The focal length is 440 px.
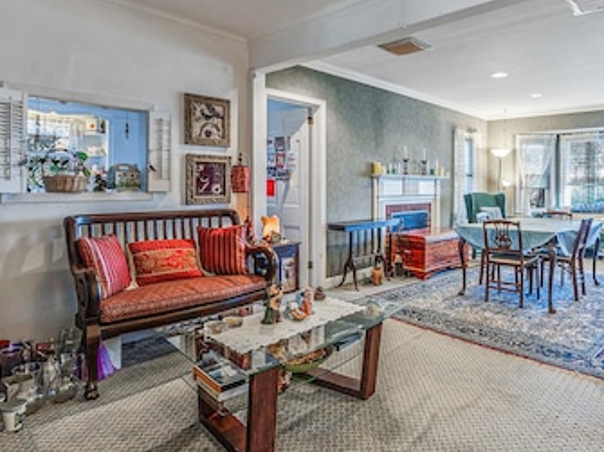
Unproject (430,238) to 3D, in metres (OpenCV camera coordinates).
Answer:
(1.66, 0.14, 5.50)

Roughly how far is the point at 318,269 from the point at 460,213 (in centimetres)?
349

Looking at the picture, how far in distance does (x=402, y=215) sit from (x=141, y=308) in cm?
427

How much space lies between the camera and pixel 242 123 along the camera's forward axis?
415cm

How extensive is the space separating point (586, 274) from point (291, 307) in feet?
15.6

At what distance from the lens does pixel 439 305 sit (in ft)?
14.0

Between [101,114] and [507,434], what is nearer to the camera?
[507,434]

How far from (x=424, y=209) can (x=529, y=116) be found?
3.04 meters

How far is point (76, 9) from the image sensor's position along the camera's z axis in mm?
3148

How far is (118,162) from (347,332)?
2.64 meters

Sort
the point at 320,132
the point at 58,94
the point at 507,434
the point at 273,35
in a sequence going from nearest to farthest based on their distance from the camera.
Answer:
the point at 507,434, the point at 58,94, the point at 273,35, the point at 320,132

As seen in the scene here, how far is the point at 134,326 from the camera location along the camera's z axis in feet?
9.10

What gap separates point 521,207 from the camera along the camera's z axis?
25.9ft

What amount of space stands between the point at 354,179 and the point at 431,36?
2074 mm

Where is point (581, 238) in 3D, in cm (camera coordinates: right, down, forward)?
(299, 12, 444)

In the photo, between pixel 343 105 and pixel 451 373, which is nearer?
pixel 451 373

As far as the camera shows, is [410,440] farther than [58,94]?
No

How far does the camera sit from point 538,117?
7.50 m

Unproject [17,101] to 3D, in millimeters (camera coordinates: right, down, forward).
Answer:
(-1824, -828, 2978)

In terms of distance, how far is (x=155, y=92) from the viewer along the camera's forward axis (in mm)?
3579

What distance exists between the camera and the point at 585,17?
3.15 m

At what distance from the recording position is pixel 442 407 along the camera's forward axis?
243 centimetres

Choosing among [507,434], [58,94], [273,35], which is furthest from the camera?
[273,35]
